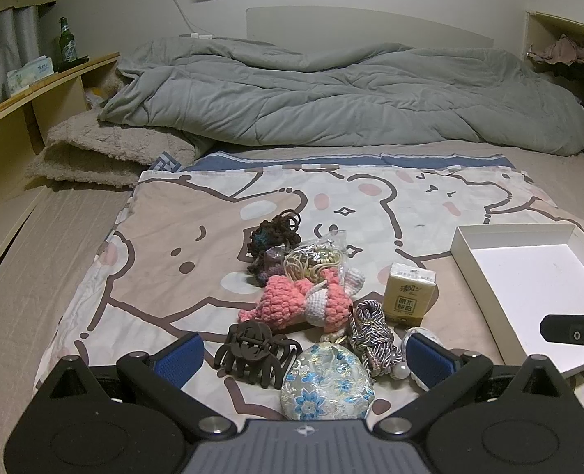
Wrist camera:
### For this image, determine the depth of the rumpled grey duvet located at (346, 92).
866 millimetres

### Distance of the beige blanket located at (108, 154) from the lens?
625 millimetres

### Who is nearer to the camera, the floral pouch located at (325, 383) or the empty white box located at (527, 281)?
the floral pouch

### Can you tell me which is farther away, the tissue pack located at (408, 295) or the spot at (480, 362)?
the tissue pack located at (408, 295)

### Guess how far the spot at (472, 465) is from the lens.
37 millimetres

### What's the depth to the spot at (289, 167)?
639 millimetres

